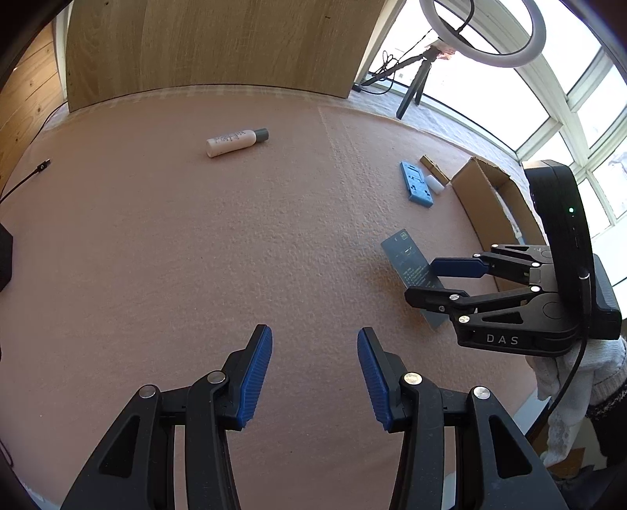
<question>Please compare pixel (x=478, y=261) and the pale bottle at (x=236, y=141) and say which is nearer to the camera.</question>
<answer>Pixel (x=478, y=261)</answer>
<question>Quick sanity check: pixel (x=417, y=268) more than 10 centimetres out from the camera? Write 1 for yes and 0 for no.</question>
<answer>1</answer>
